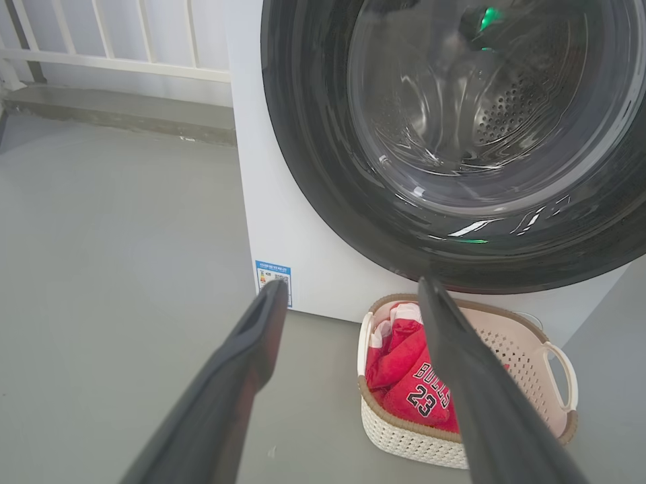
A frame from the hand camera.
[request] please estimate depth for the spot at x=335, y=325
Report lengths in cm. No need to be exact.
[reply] The spot at x=335, y=325 sits about 68 centimetres away.
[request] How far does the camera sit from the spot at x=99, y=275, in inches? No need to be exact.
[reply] It's about 30 inches away.
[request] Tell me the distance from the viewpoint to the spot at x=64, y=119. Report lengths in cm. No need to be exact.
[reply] 127 centimetres, roughly.
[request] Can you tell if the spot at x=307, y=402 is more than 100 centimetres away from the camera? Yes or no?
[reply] no
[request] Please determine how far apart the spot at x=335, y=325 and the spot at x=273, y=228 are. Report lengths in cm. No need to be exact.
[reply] About 25 centimetres apart.
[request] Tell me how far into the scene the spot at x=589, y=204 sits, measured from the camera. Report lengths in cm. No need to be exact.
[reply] About 36 centimetres from the camera.
